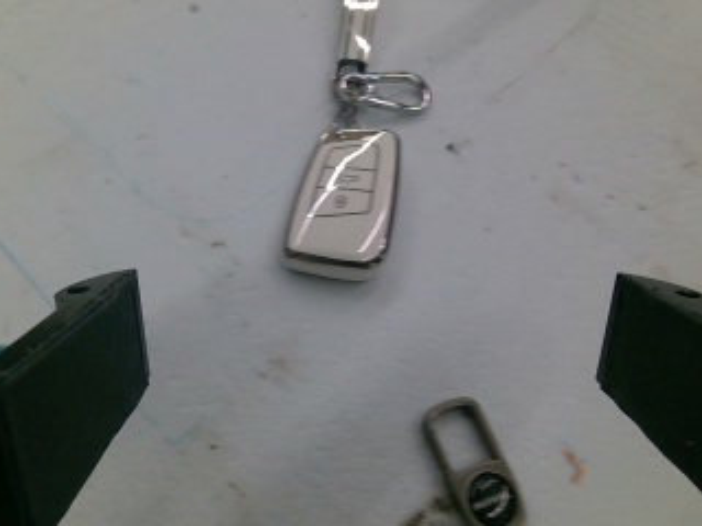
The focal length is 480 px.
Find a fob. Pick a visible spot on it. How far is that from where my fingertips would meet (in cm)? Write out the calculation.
Where the fingertips would meet: at (365, 294), depth ≈ 11.4 cm
Fob: at (338, 229), depth ≈ 17.8 cm
Forward = object depth − fingertip depth = 17.8 − 11.4 = 6.4 cm
Right of the fingertips ≈ -0.4 cm
Down from the fingertips ≈ -2.0 cm
Total distance = √(forward² + right² + down²) = √(6.4² + (-0.4)² + (-2.0)²) = 6.7 cm
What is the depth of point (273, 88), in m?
0.229
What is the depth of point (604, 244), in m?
0.203
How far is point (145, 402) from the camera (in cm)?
16.2
